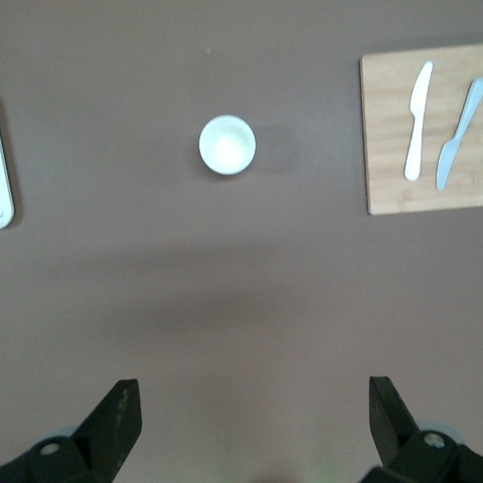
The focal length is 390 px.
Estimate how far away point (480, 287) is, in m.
0.637
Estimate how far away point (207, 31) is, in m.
0.581
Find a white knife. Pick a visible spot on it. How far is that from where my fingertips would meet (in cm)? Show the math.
Where the fingertips would meet: pixel (254, 384), depth ≈ 16.4 cm
White knife: pixel (420, 93), depth ≈ 57.6 cm
Forward = object depth − fingertip depth = 57.6 − 16.4 = 41.2 cm
Right of the fingertips ≈ 21.9 cm
Down from the fingertips ≈ -28.3 cm
Straight-line distance = √(forward² + right² + down²) = √(41.2² + 21.9² + (-28.3)²) = 54.6 cm
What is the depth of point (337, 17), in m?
0.577
